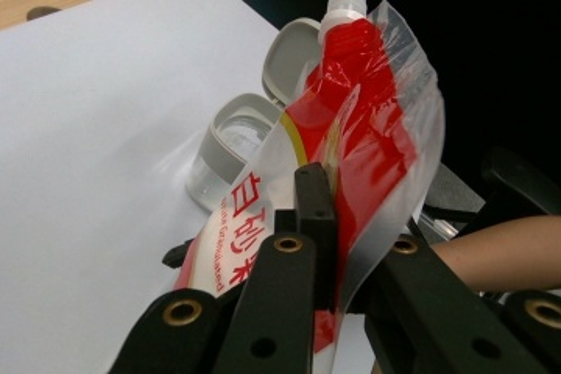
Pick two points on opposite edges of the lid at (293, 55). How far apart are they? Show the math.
Actual size ≈ 7.7 cm
Edge pixels: (270, 96), (314, 21)
Size in the image = √((314 − 270)² + (96 − 21)²) = 87 px
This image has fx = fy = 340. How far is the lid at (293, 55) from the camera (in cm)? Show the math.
Depth = focal length × actual size ÷ size in the image = 340 × 7.7 ÷ 87 = 30.1 cm
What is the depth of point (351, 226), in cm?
7.9
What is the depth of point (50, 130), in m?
0.312
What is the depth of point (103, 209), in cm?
30.0
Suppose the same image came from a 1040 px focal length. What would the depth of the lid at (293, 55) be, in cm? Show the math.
Depth = focal length × actual size ÷ size in the image = 1040 × 7.7 ÷ 87 = 92.0 cm
